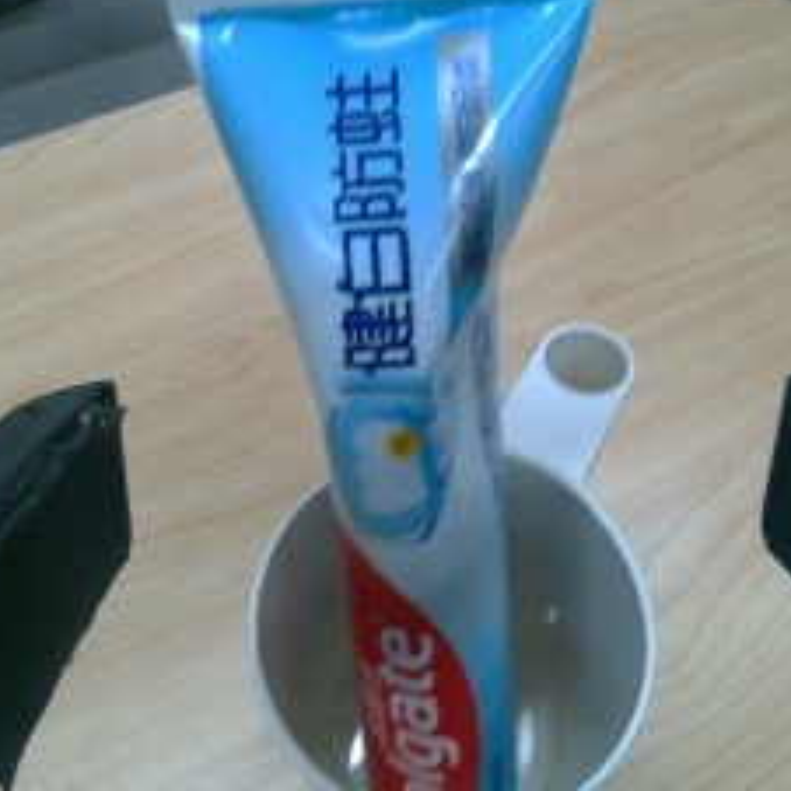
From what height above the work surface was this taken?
9.4 in
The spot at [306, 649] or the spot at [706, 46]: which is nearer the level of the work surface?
the spot at [706, 46]
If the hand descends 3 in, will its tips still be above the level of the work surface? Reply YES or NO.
YES
